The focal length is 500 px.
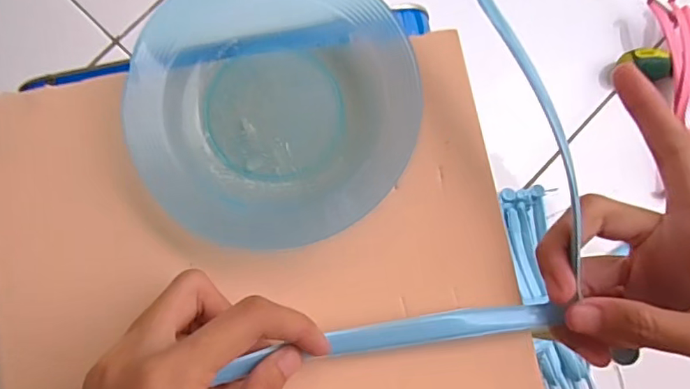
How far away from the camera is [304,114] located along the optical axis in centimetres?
24.2

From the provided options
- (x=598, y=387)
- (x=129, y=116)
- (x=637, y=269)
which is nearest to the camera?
(x=129, y=116)

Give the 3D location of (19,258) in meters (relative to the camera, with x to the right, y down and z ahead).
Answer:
(-0.156, 0.031, 0.223)

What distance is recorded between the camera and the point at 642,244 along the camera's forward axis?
23.1 centimetres

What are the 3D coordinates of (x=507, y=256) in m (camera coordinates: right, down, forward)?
(0.072, 0.028, 0.240)

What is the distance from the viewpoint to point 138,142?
21.3 cm

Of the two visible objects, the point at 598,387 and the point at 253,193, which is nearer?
the point at 253,193

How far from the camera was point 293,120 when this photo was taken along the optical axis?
24.2 centimetres

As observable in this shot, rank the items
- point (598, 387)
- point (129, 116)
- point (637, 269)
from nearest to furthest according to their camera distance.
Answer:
1. point (129, 116)
2. point (637, 269)
3. point (598, 387)

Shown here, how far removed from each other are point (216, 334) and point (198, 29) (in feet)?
0.462

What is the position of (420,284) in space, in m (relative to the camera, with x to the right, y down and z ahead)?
(0.033, 0.041, 0.236)

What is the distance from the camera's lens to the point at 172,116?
224mm

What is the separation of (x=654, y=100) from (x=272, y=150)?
6.50 inches

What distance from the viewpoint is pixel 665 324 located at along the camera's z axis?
205 millimetres

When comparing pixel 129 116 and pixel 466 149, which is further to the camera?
pixel 466 149

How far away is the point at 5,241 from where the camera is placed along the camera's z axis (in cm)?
22.2

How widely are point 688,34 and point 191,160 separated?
488mm

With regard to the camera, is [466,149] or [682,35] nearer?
[466,149]

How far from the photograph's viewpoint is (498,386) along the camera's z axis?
230 millimetres

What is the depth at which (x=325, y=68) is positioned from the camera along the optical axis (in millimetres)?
245

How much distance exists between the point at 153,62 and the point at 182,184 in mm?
58

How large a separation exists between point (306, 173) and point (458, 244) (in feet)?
0.253

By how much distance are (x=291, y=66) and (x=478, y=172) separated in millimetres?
103
